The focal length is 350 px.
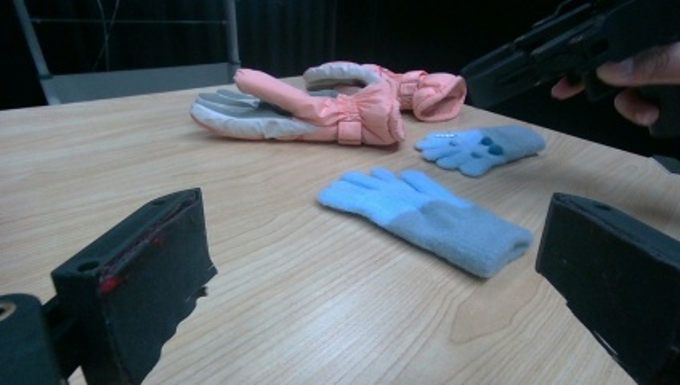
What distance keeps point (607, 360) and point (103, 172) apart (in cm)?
33.5

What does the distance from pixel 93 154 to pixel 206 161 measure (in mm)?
95

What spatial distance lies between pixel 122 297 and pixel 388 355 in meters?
0.12

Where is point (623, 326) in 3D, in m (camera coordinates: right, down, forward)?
(0.055, 0.026, 0.067)

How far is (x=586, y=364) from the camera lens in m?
0.15

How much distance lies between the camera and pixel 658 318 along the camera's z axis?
2.39 inches

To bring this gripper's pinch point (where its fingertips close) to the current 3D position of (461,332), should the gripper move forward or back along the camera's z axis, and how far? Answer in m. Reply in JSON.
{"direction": "forward", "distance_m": 0.047}

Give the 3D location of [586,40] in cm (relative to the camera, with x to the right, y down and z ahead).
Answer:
(14.2, -8.8, 20.0)

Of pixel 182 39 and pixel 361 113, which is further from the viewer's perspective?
pixel 182 39

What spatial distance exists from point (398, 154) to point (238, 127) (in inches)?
6.06

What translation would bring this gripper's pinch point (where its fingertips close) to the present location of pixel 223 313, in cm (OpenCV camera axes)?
(-6.3, 4.8, 4.7)

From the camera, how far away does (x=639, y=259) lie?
0.06m

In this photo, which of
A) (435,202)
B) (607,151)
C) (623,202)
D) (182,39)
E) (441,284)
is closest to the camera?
(441,284)

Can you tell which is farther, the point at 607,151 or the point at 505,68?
the point at 607,151

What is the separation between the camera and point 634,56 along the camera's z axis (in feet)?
0.68

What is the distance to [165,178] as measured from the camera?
0.27 m

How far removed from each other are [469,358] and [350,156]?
0.21 meters

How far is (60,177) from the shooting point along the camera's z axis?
0.850 ft

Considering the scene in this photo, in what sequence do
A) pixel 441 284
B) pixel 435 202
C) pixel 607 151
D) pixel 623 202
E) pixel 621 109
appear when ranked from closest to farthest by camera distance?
pixel 441 284 < pixel 435 202 < pixel 621 109 < pixel 623 202 < pixel 607 151

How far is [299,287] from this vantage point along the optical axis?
7.02 inches

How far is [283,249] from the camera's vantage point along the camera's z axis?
0.20 metres

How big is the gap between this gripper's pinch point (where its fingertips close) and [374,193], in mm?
132

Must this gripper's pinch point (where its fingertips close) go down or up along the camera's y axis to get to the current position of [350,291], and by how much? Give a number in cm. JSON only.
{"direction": "down", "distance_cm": 4.3}

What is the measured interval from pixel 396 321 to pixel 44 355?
5.50 inches

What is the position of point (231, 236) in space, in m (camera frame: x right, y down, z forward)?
(-0.066, 0.026, 0.211)

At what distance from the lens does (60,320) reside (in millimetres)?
59

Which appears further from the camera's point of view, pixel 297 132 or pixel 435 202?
pixel 297 132
